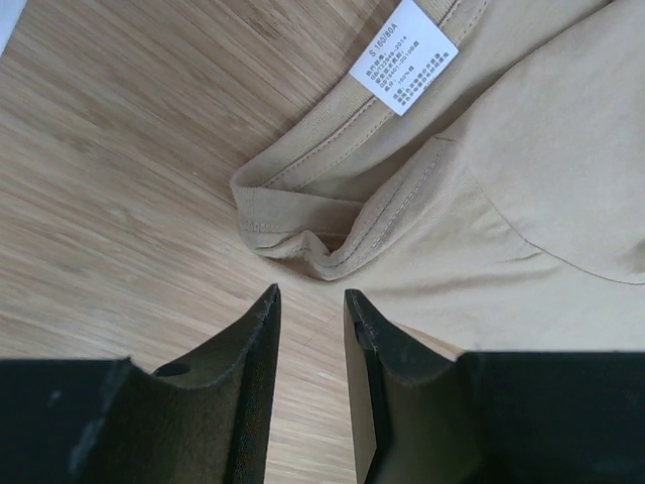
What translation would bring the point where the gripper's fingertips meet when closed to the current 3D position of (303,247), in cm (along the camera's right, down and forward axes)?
(-0.5, -1.7, 1.9)

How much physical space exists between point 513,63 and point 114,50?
15.1cm

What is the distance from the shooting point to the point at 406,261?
0.202 metres

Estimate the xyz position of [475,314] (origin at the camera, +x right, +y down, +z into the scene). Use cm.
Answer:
(9.1, 4.2, 23.7)

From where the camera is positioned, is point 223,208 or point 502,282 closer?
point 223,208

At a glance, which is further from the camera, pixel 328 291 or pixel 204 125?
pixel 328 291

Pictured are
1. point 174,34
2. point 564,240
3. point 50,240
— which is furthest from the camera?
point 564,240

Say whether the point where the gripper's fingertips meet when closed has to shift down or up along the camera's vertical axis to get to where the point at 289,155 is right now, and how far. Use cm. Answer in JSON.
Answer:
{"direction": "up", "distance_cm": 5.4}

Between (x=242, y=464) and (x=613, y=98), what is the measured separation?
0.697 ft

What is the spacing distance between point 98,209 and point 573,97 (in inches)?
8.17

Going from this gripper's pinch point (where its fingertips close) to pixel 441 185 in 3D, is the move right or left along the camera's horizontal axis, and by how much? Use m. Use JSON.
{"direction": "right", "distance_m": 0.054}

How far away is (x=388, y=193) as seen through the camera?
0.537ft

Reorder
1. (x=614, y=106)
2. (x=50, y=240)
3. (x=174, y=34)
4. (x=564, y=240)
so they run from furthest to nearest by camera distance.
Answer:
(x=564, y=240)
(x=614, y=106)
(x=50, y=240)
(x=174, y=34)

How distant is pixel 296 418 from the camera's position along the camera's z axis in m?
0.258

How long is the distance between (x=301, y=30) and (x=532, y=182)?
0.131 m

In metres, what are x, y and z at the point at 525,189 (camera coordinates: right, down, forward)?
(0.100, -0.027, 0.194)

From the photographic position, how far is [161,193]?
0.513 feet

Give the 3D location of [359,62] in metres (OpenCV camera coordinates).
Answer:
(0.013, -0.067, 0.146)

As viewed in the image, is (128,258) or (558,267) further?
(558,267)

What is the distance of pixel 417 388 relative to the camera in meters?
0.044

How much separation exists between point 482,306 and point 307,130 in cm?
15.2

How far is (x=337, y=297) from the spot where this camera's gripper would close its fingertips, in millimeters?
60

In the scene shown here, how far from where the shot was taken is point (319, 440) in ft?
0.908

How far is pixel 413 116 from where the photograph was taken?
0.532 ft

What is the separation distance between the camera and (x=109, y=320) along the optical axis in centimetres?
18.2

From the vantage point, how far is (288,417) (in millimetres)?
255
